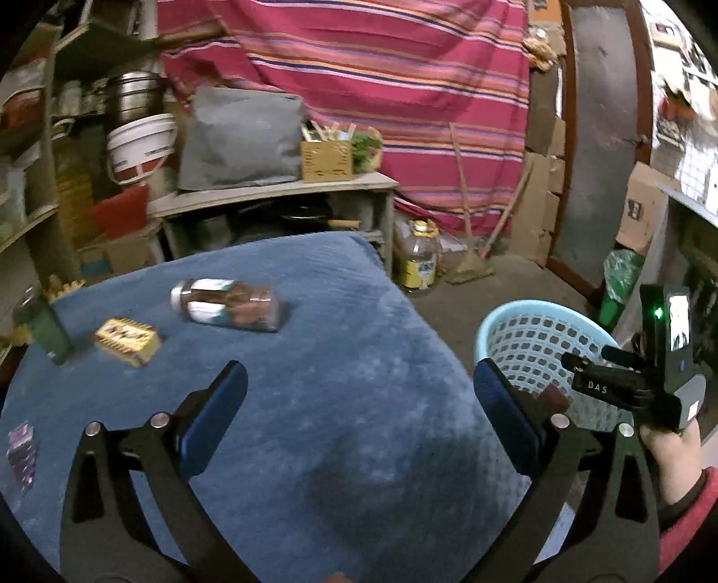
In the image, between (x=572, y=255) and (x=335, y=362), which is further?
(x=572, y=255)

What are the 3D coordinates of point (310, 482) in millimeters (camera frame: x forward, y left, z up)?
(167, 36, -147)

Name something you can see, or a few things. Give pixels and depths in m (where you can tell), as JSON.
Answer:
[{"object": "desk", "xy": [314, 403], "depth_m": 0.232}, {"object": "cardboard-looking yellow box", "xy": [127, 342], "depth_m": 0.256}, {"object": "glossy clear plastic bottle", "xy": [228, 304]}]

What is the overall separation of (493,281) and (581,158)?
92.0 centimetres

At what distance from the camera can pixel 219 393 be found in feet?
0.267

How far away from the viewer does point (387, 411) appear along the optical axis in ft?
0.730

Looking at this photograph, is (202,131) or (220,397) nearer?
(220,397)

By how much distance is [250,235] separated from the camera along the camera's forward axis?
945 millimetres

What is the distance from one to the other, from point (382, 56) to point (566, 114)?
1090 mm

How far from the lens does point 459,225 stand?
4.657 feet

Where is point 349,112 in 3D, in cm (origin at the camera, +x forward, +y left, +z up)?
(101.6, 4.1, 73.6)

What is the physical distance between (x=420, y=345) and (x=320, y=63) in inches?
45.19

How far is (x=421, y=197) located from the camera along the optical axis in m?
1.318

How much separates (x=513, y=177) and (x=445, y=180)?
0.487 metres

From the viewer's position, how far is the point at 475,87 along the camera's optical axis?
1.072 metres

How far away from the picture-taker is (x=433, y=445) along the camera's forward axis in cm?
18.9

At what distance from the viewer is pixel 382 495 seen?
15.8cm

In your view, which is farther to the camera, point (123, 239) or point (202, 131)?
point (202, 131)
